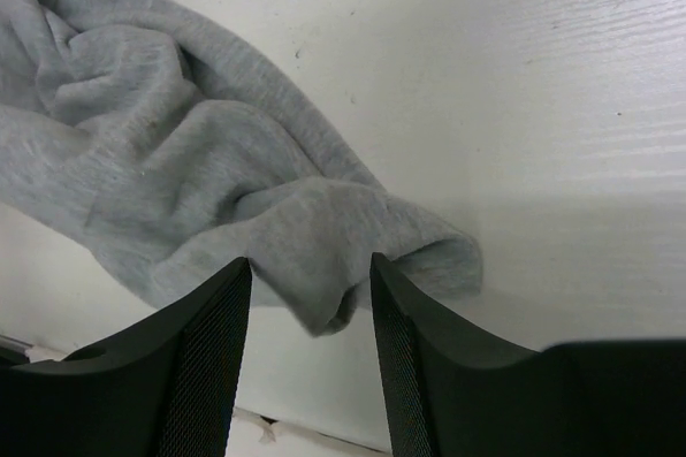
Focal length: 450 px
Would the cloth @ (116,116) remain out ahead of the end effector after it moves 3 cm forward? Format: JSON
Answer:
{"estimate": true}
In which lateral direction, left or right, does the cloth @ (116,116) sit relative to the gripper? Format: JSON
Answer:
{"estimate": "left"}
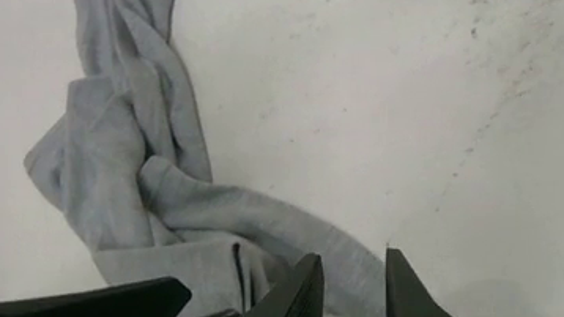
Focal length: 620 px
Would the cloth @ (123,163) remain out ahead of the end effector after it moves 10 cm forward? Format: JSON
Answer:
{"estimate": true}
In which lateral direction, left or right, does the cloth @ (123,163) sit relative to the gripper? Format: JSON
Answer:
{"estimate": "left"}
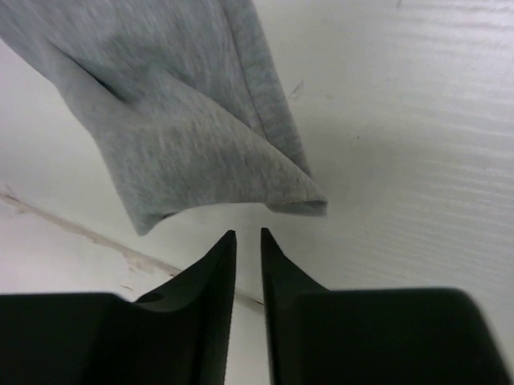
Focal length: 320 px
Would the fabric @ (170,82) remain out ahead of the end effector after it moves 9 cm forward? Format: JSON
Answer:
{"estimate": false}
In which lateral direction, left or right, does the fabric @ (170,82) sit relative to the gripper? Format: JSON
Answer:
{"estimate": "left"}
